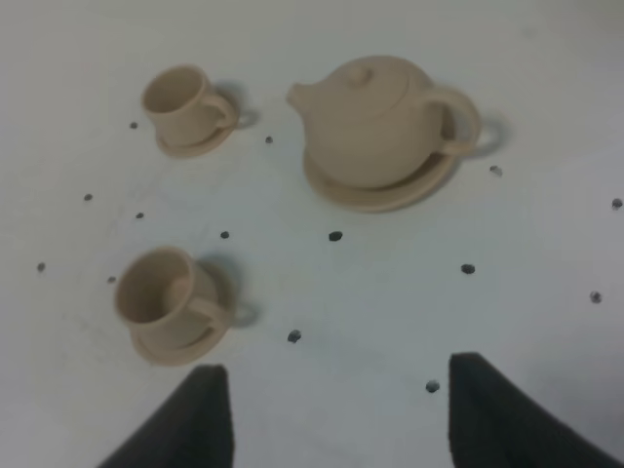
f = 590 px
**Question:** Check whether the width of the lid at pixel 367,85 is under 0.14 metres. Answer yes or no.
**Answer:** Yes

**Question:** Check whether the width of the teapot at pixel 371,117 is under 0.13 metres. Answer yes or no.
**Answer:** Yes

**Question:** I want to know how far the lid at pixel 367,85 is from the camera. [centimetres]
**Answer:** Estimated at 34.9 centimetres.

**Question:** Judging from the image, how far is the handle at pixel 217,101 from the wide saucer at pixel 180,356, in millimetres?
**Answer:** It's about 190 millimetres.

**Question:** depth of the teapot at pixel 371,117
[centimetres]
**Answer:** It's roughly 34.2 centimetres from the lens.

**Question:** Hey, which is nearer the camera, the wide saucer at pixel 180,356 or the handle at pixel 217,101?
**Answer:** The wide saucer.

